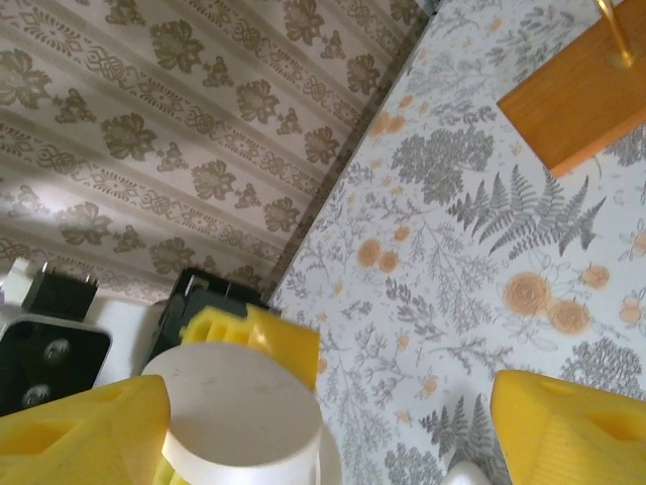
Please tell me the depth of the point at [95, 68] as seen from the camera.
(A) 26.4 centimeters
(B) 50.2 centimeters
B
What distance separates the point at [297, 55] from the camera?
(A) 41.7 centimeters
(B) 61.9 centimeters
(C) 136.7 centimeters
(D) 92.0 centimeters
B
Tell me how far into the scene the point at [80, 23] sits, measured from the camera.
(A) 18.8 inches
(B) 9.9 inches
A
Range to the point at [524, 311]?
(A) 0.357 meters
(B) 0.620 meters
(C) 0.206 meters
A
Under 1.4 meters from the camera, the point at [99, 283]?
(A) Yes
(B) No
A
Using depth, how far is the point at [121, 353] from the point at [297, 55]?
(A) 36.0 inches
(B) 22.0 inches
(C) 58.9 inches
B
